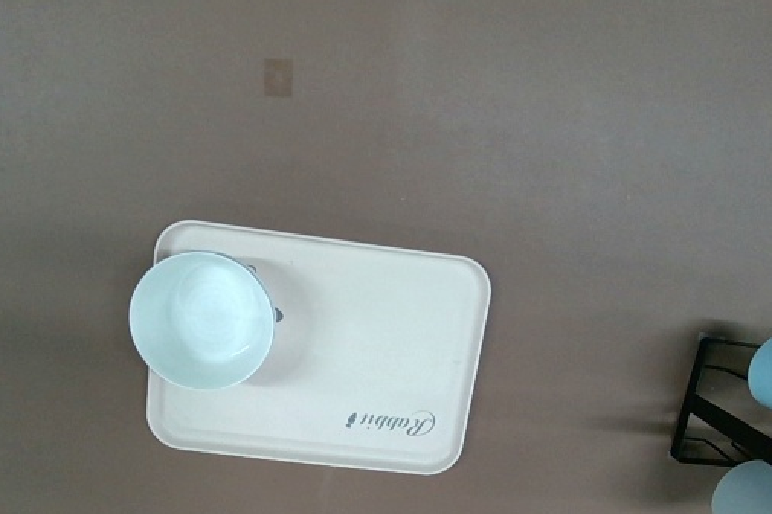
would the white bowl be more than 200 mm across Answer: Nope.
